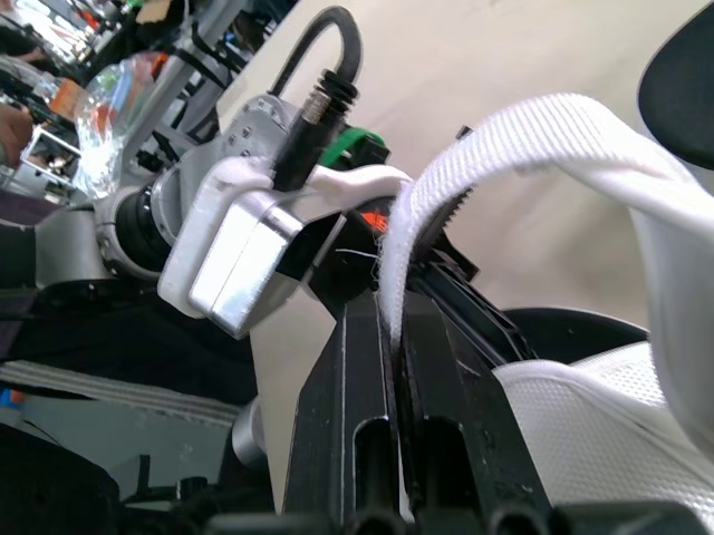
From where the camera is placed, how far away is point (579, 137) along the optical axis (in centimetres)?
6.1

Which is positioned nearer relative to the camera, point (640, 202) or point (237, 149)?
point (640, 202)

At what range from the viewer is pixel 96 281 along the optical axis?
0.892ft

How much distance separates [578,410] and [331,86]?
104 mm

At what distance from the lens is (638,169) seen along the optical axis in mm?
61

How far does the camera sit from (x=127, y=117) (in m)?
1.095

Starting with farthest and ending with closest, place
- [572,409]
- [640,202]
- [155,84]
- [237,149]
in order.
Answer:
[155,84] > [237,149] > [572,409] > [640,202]

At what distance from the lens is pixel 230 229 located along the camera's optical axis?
0.123 meters

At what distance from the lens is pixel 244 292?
12.3 centimetres

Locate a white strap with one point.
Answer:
[534,124]

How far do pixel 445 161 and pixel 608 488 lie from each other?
0.265 ft

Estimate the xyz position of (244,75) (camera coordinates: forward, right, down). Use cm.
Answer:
(64.2, -17.1, -28.7)

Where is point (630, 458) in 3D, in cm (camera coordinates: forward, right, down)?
(8.9, 5.6, 3.9)

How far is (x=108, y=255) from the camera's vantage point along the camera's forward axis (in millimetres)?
268

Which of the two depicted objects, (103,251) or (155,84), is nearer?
(103,251)

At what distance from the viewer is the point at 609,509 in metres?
0.053

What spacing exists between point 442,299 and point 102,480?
1.229ft

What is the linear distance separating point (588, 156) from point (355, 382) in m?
0.046
